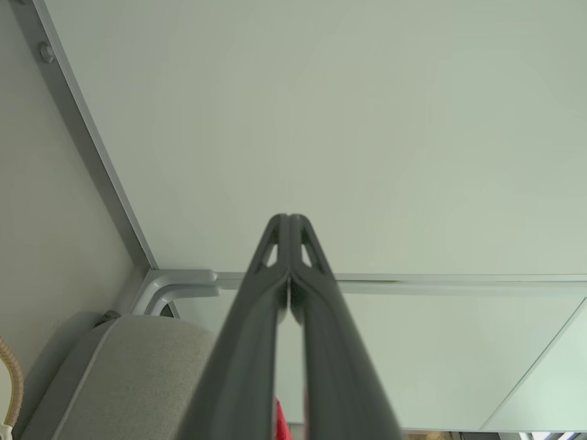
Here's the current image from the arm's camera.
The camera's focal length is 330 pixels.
<question>Depth comparison between the surface at x=254, y=236 and the surface at x=533, y=386: which is farther?
(1) the surface at x=254, y=236
(2) the surface at x=533, y=386</question>
<answer>2</answer>
<question>Which is farther away in this picture, the surface at x=485, y=401 or the surface at x=335, y=187?
(1) the surface at x=335, y=187
(2) the surface at x=485, y=401</question>
<answer>2</answer>
<question>How far apart are the surface at x=254, y=236 and the surface at x=335, y=187 in real space, point to point?
(1) 0.50 m
(2) 0.34 m
(3) 0.23 m
(4) 0.75 m</question>
<answer>3</answer>
